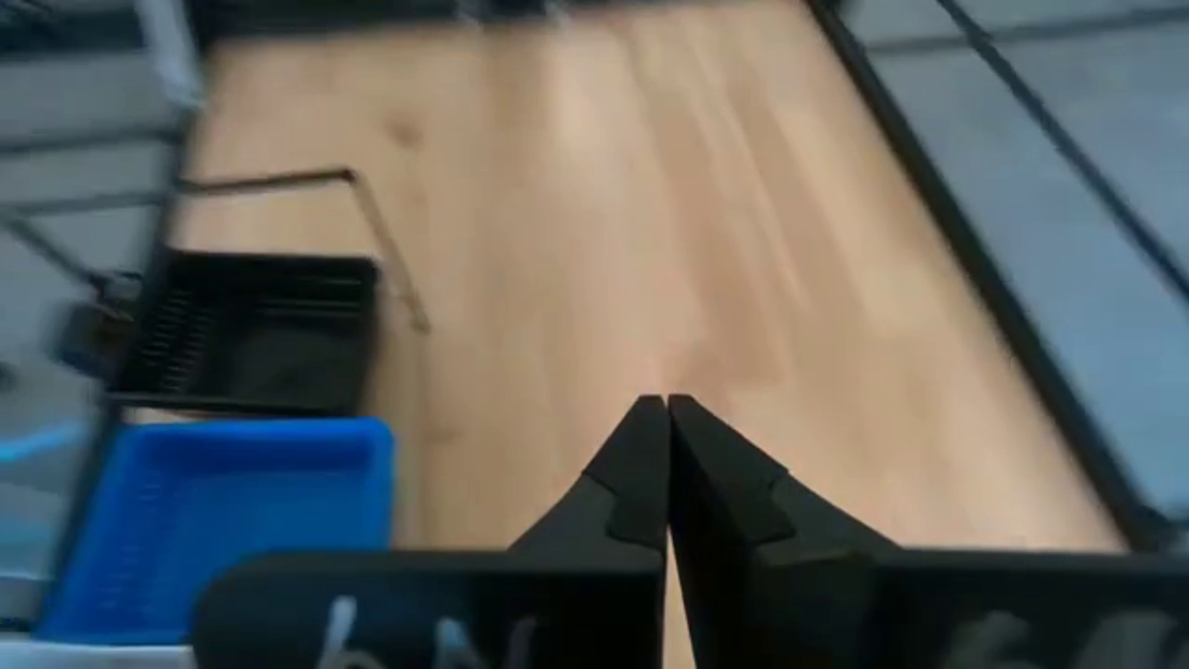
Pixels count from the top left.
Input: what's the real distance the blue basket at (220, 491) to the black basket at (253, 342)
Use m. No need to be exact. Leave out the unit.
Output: 0.11
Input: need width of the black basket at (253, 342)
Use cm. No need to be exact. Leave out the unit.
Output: 16
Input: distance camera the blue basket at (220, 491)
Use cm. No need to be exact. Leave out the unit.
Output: 39
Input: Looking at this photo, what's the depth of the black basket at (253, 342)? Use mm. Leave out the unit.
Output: 441
